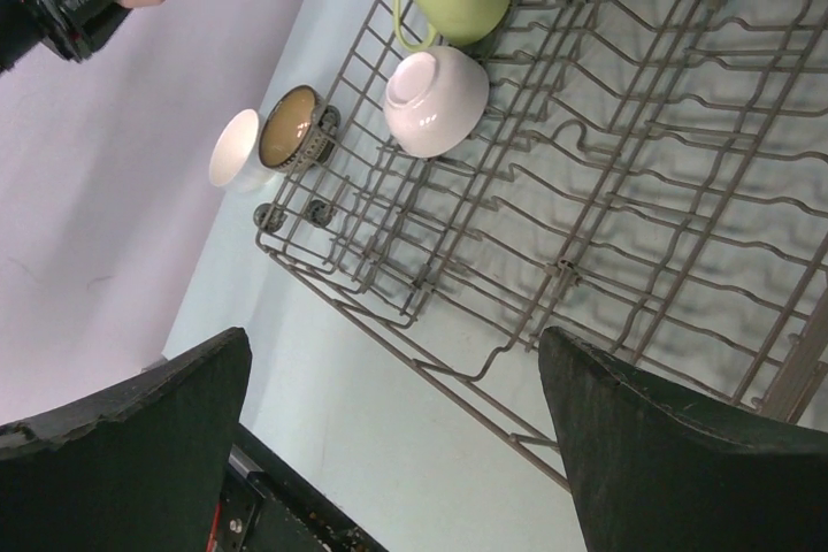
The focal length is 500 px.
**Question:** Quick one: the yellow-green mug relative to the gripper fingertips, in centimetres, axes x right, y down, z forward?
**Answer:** (6.1, -26.5, 32.9)

